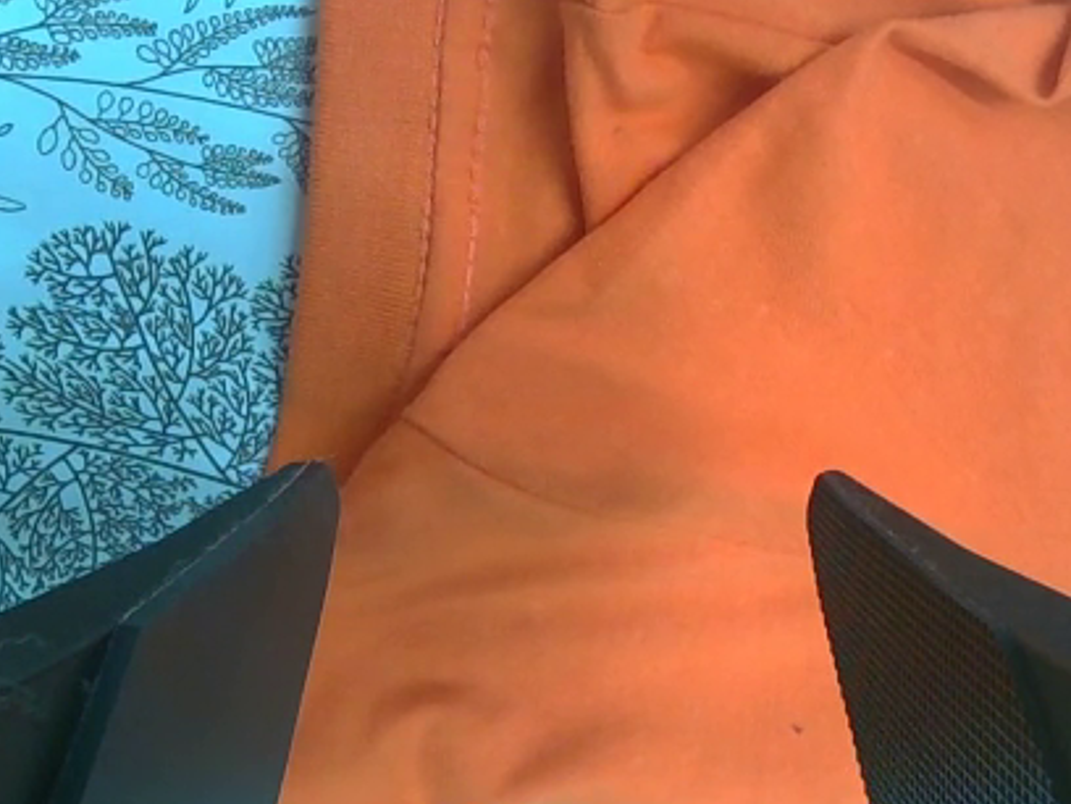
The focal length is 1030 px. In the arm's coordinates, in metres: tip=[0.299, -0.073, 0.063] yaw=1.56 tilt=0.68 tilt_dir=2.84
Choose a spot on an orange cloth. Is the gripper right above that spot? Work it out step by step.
Orange cloth: pixel (817, 98)
Where the gripper would land: (520, 425)
Offset right in the image ≈ 0.050 m
Offset up in the image ≈ 0.057 m
Image right, in the arm's axes = (cos(yaw), sin(yaw)) = (cos(1.56), sin(1.56)) = (0.011, 1.000)
Image up, in the arm's axes = (-sin(yaw), cos(yaw)) = (-1.000, 0.011)
Move = offset right × image right + offset up × image up = 0.050 × (0.011, 1.000) + 0.057 × (-1.000, 0.011) = (-0.056, 0.051) m
New position = tip + move = (0.299, -0.073) + (-0.056, 0.051) = (0.243, -0.022) m
Distance to move = √((-0.056)² + 0.051²) = 0.076 m
Lined up (within 0.02 m)? 0.076 ≥ 0.02, so no
